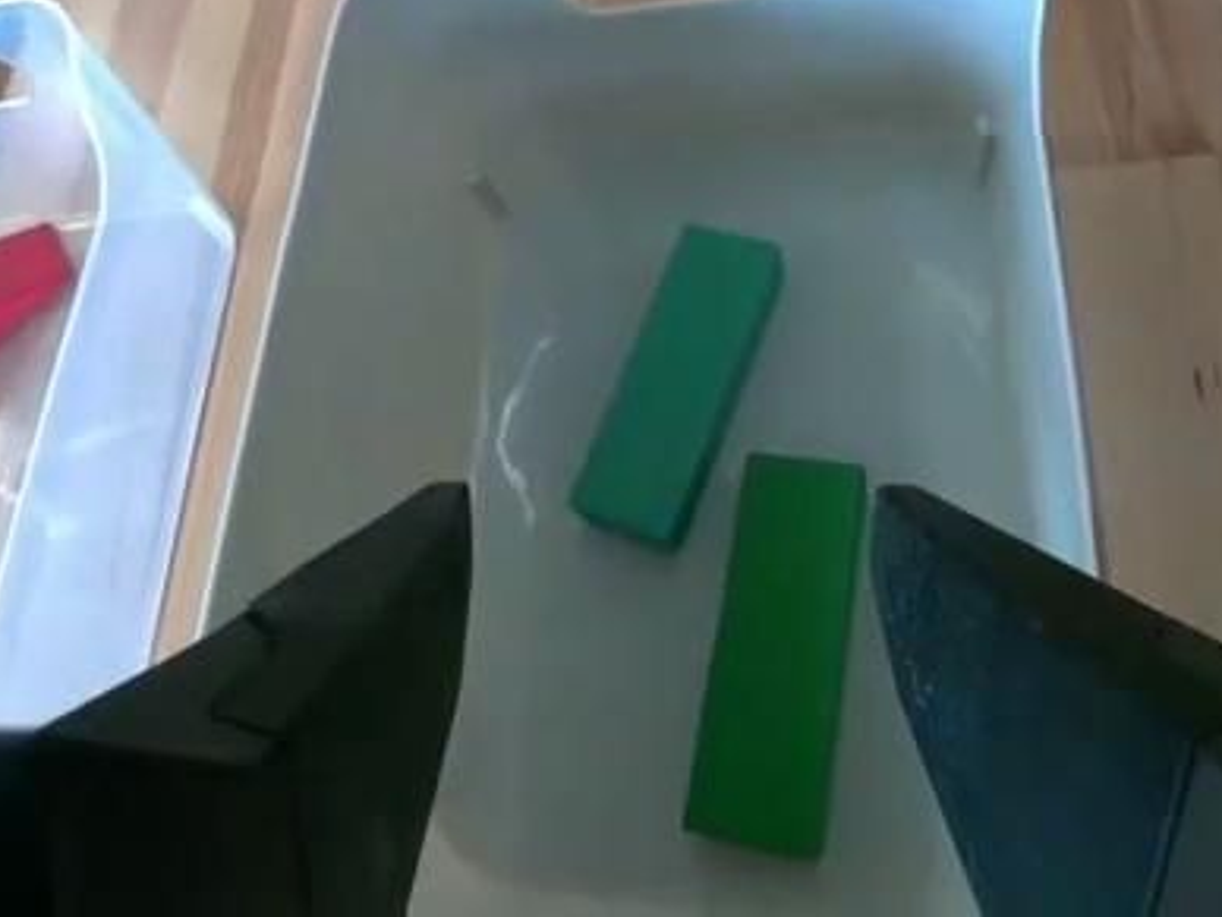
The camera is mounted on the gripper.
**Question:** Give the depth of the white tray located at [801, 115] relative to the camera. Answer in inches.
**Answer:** The white tray located at [801, 115] sits about 10.1 in away.

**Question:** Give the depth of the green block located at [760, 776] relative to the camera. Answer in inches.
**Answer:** The green block located at [760, 776] sits about 7.7 in away.

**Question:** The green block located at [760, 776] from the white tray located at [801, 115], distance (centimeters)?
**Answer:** Close to 15.5 cm.

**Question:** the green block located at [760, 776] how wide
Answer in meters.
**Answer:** Around 0.026 m across.

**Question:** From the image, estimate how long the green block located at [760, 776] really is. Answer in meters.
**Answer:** About 0.075 m.

